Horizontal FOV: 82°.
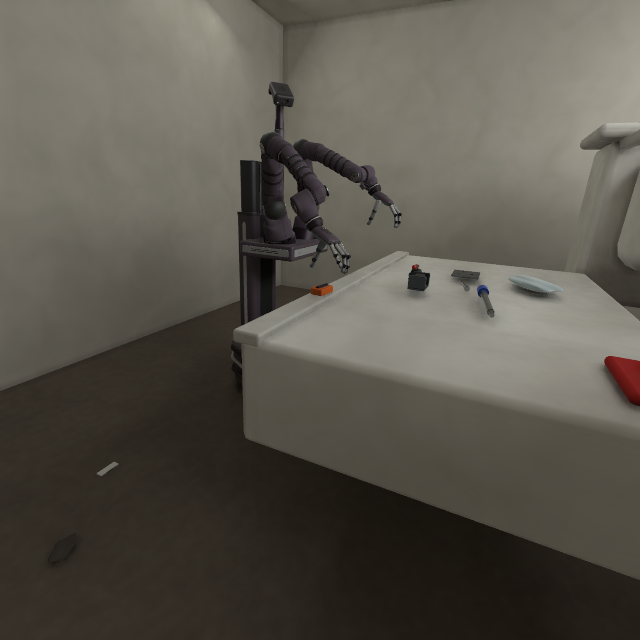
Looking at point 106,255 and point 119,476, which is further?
point 106,255

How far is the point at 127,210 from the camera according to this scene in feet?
8.332

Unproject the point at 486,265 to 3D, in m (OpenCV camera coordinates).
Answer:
(1.055, -0.345, 2.339)

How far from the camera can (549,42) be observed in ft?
9.648

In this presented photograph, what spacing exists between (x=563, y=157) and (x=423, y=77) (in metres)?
1.415

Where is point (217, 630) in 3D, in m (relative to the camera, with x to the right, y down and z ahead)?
(-0.271, 0.821, 0.976)

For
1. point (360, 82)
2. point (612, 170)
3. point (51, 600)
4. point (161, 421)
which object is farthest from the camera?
point (360, 82)

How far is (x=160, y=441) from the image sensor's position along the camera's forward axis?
1.689m

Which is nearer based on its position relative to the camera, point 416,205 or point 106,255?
point 106,255

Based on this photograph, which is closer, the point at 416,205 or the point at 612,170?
the point at 612,170

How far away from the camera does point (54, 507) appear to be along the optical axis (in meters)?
1.322

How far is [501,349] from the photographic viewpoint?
101.7 centimetres

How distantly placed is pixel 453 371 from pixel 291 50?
4.153 meters

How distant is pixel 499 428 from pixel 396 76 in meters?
3.686

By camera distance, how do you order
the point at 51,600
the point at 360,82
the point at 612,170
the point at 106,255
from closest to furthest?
the point at 51,600 → the point at 612,170 → the point at 106,255 → the point at 360,82

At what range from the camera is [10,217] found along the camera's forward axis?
1.935 meters

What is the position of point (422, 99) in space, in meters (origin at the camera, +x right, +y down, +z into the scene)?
(0.950, -2.043, 3.421)

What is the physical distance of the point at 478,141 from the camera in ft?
10.916

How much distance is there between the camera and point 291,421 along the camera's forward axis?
1.019 metres

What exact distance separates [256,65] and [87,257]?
247.7cm

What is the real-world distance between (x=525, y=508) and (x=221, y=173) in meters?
3.328

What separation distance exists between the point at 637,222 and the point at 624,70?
5.990ft

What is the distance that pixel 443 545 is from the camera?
1.246 m
